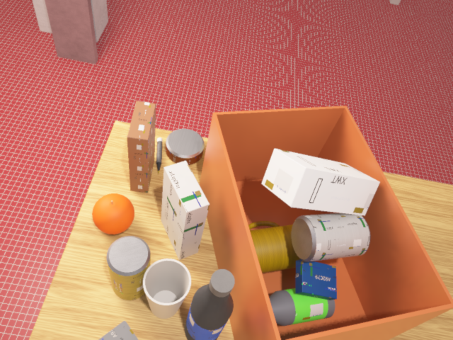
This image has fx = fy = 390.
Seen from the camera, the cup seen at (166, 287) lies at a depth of 67.9cm.
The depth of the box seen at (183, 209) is 59.6cm.
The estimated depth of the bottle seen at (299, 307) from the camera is 62.9cm.
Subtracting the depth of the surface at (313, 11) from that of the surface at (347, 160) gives -217.2cm.
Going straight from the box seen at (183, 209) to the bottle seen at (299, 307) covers 24.8cm.
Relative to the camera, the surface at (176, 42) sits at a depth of 242.3cm.
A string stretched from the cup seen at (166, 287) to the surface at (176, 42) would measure 202.4cm.
